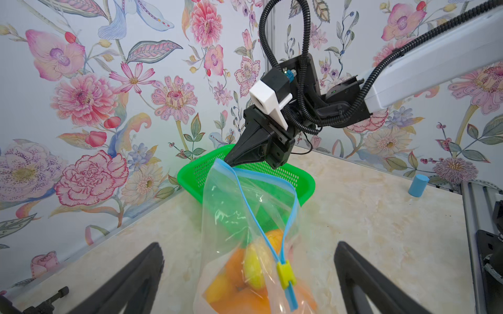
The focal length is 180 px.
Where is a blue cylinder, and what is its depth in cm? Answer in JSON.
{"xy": [420, 182], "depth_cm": 50.1}
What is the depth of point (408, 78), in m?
0.241
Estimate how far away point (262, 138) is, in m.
0.269
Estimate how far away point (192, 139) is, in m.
0.659
